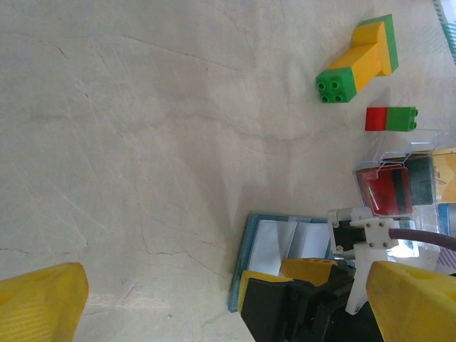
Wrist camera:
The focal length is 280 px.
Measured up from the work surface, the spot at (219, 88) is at 0.0cm.
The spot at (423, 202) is 6.4cm above the work surface.
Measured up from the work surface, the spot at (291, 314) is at 8.0cm.
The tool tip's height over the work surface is 13.5cm.
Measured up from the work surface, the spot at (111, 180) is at 0.0cm.
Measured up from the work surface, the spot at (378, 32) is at 3.1cm.
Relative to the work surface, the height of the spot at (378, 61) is 3.2cm.
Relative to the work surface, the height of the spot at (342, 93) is 2.9cm.
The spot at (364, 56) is 3.1cm above the work surface.
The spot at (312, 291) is 8.9cm above the work surface.
